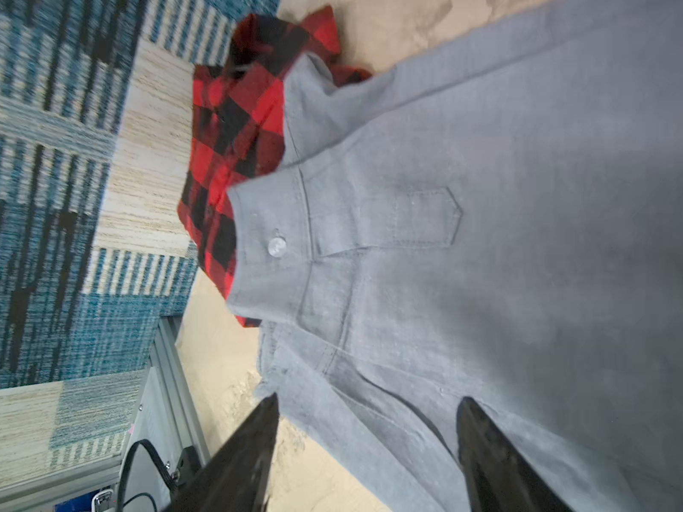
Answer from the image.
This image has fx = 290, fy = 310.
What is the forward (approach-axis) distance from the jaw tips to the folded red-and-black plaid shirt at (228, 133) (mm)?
210 millimeters
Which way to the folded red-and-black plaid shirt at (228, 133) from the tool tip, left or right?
left
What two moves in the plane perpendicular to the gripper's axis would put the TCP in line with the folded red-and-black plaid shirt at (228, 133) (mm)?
left by 120 millimeters, then up by 61 millimeters
